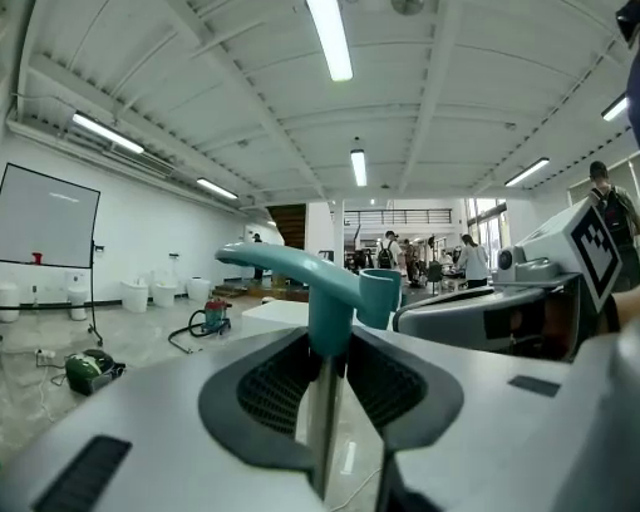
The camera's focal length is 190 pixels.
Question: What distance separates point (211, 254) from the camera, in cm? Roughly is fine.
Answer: 529 cm

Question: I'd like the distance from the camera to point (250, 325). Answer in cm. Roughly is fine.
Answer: 169 cm

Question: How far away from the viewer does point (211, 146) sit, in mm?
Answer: 2708 mm

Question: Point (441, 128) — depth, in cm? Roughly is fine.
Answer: 210 cm

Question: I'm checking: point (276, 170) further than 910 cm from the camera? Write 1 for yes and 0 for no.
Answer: 0

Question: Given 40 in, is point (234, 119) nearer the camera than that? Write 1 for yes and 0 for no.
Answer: 0

